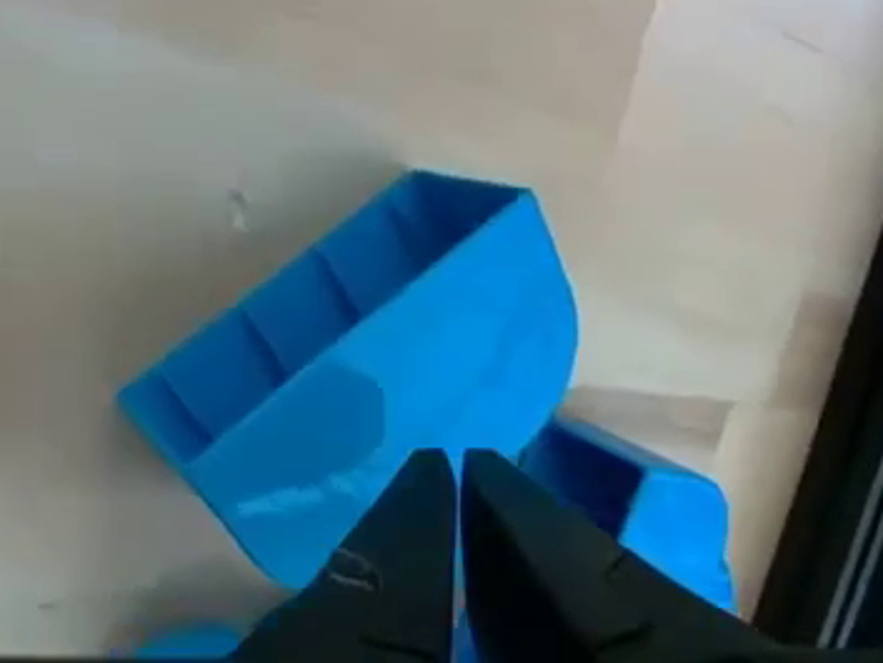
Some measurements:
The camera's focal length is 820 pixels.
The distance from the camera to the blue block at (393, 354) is 0.11 meters.
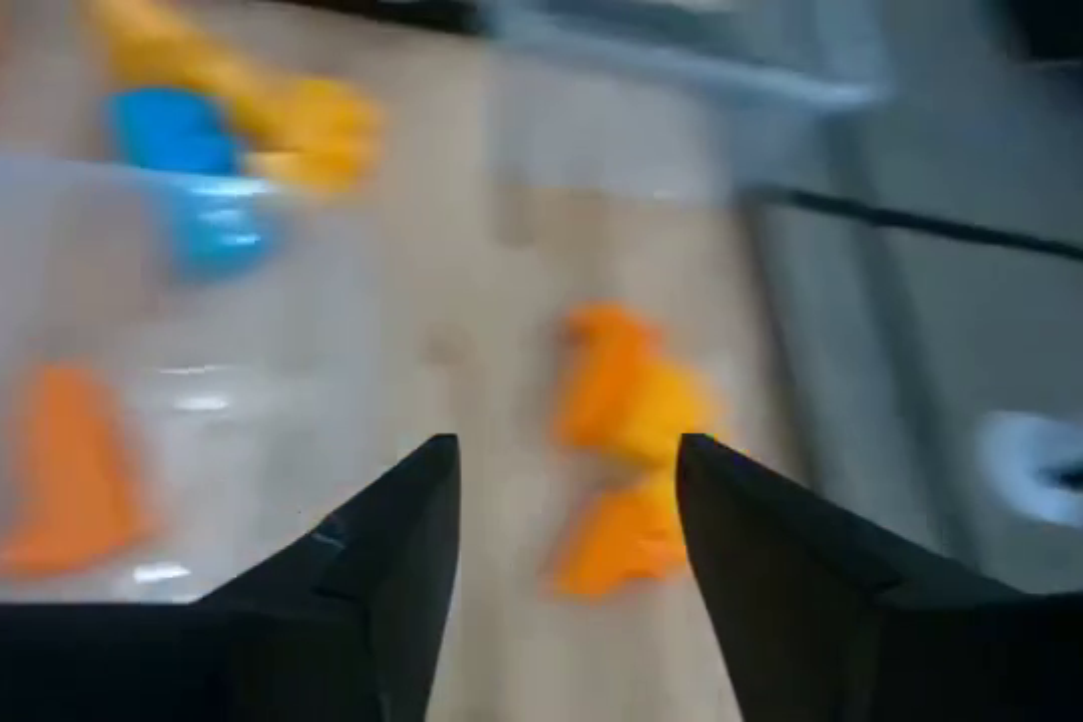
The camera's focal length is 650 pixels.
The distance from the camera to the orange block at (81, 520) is 0.30 meters.
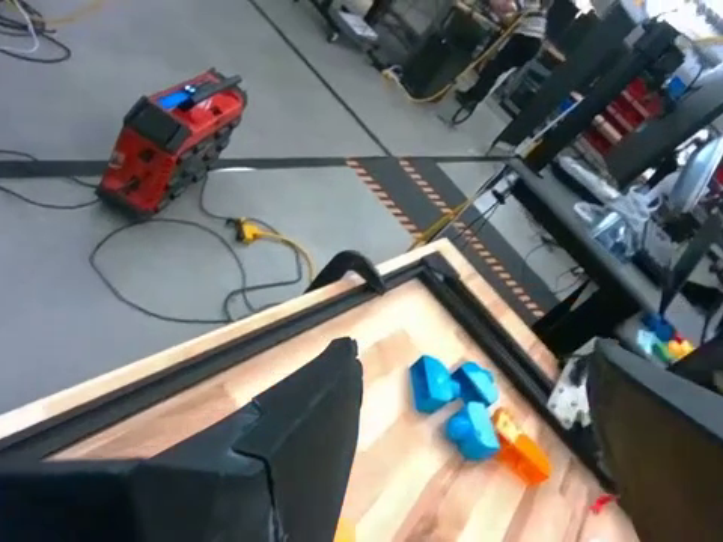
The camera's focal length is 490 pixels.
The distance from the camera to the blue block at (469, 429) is 0.58 meters.
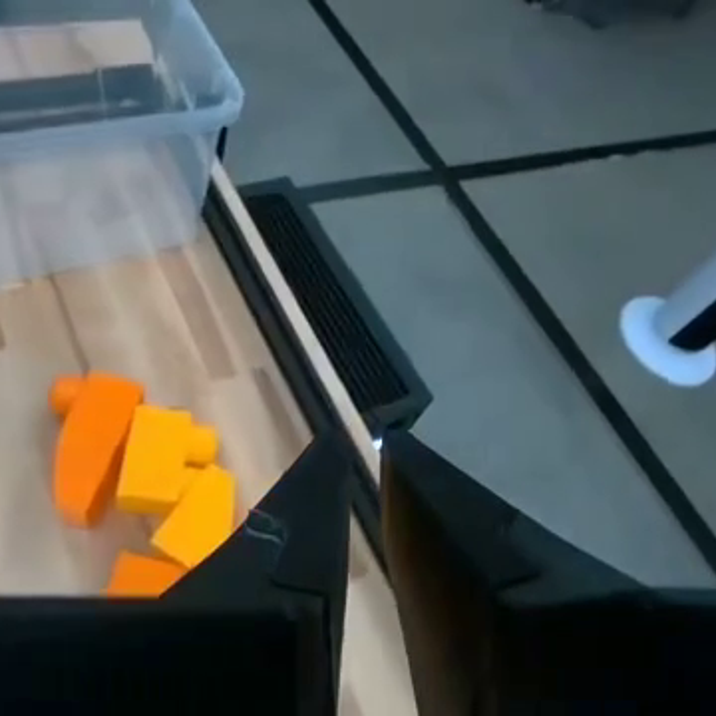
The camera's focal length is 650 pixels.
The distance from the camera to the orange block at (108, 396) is 0.43 meters.
